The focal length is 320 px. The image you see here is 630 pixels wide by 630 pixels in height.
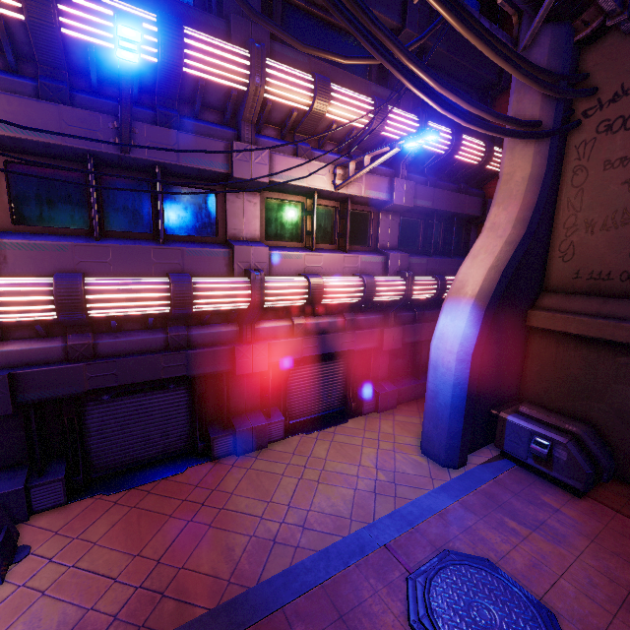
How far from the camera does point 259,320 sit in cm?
848

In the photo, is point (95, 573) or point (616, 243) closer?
point (95, 573)

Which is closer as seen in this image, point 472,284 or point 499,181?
point 472,284

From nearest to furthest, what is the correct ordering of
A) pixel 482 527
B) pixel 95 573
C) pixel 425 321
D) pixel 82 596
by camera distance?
pixel 82 596 → pixel 95 573 → pixel 482 527 → pixel 425 321

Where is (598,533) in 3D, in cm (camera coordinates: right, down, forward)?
(567, 435, 629)

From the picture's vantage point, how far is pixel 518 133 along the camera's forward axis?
6.97 metres

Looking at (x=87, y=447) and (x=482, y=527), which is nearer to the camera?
(x=482, y=527)

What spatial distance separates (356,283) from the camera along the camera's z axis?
895 cm

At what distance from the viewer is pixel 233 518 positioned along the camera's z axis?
6.35m

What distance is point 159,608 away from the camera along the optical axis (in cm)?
469

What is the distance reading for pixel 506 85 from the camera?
457 inches

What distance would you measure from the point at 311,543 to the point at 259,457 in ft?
9.47

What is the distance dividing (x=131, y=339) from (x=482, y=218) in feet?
41.8

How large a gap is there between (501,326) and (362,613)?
23.3 feet

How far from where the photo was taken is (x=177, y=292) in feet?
21.0

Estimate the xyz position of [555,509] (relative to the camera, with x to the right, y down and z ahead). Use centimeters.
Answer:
(525, 424, 687)

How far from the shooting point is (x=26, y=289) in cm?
525

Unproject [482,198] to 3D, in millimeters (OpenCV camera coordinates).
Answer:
(6748, -4690, 12664)

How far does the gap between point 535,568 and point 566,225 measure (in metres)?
8.32

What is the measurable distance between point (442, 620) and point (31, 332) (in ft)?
28.2

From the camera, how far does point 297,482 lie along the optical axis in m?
7.41

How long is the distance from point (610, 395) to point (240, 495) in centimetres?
934

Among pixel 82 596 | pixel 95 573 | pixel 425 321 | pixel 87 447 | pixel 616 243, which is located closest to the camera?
pixel 82 596
